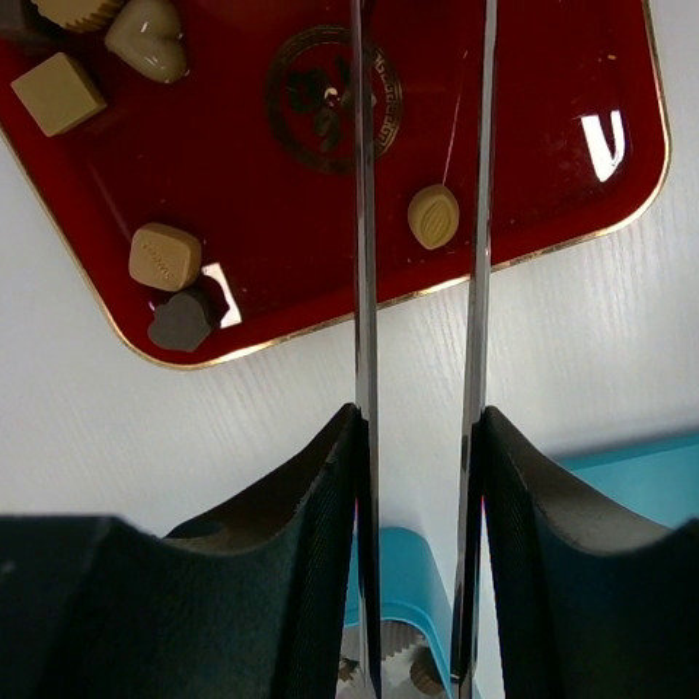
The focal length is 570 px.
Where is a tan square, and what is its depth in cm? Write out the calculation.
Pixel: (57, 91)
Edges: (31, 113), (88, 75)
Apparent size = sqrt((88 - 31)^2 + (113 - 75)^2) = 69 px
True size ≈ 2.6 cm
Depth = focal length * true size / apparent size = 570 * 2.6 / 69 = 21.5 cm
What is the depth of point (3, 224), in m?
0.24
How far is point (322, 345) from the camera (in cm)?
26.8
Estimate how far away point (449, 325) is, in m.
0.27
